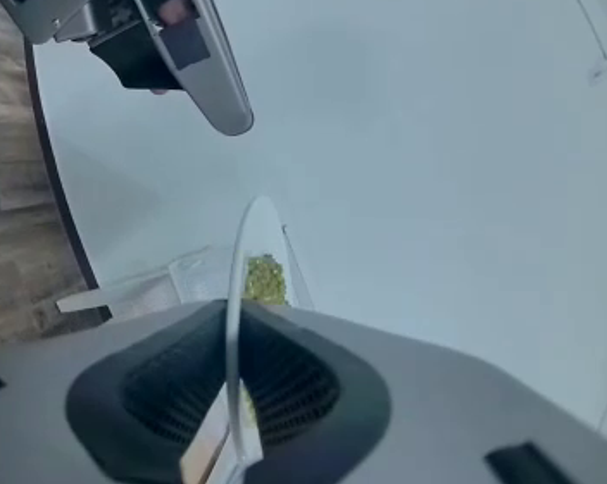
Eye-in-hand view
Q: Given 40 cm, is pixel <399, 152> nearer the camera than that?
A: No
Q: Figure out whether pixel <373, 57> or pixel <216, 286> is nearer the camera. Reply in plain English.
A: Looking at pixel <216, 286> and pixel <373, 57>, the camera sits closer to pixel <216, 286>.
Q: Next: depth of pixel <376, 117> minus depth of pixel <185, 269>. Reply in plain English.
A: How much farther pixel <376, 117> is than pixel <185, 269> from the camera: 17.9 cm.
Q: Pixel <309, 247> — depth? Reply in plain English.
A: The depth of pixel <309, 247> is 75.2 cm.
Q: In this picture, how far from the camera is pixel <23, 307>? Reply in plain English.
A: The z-distance from the camera to pixel <23, 307> is 59.2 cm.
